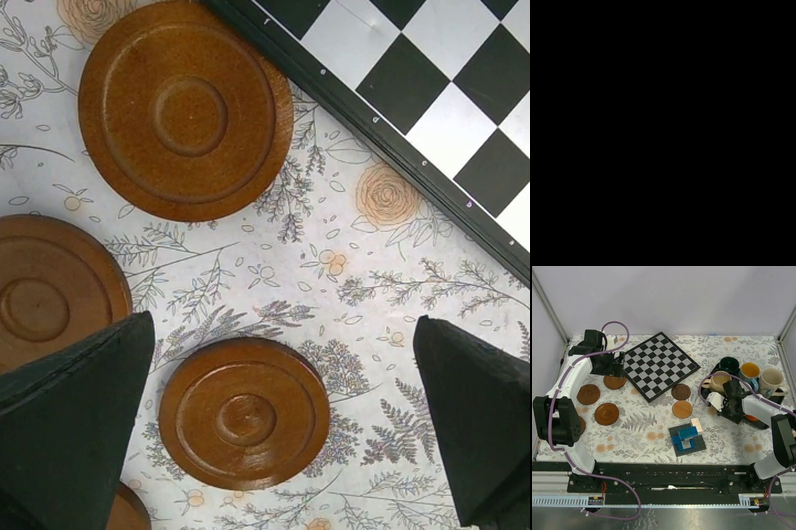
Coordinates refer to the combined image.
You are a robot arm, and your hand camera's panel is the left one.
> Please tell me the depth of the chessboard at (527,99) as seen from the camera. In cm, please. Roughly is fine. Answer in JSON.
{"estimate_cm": 25}
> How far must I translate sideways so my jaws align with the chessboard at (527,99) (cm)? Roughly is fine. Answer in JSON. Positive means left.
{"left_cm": -13}
